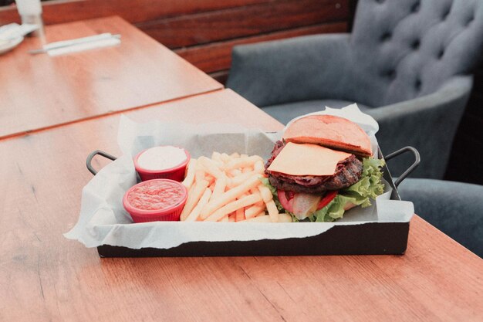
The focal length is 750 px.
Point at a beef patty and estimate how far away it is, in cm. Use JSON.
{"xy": [315, 181], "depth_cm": 80.8}
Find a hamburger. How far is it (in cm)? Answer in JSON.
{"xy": [322, 169], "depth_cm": 81.4}
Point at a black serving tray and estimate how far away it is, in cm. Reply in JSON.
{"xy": [292, 246], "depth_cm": 79.4}
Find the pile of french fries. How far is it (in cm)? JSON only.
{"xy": [228, 191], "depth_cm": 85.3}
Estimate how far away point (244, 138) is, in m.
0.969
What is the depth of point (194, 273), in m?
0.787
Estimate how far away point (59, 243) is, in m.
0.836
